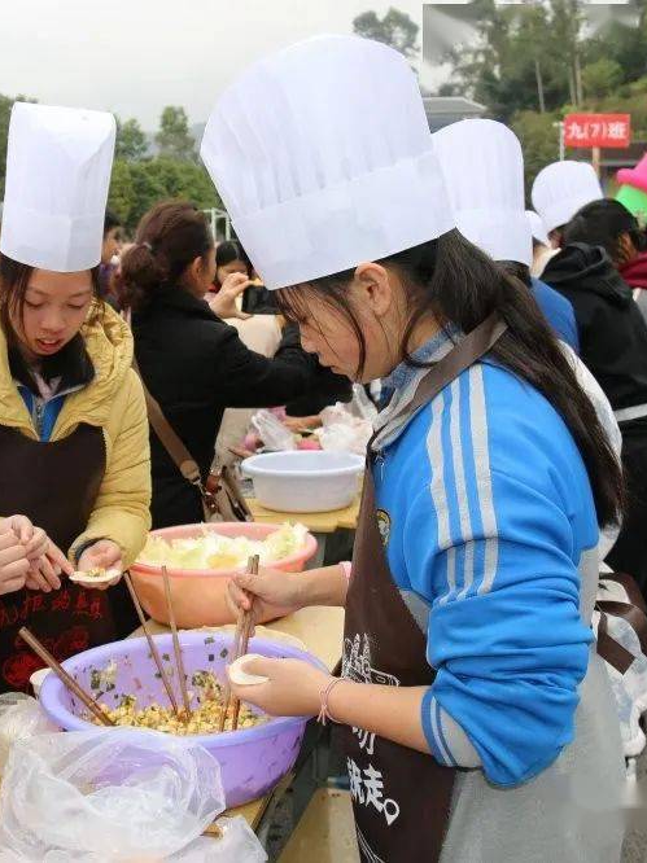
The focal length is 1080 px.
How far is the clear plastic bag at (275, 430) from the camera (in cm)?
493.0
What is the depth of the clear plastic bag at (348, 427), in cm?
475.8
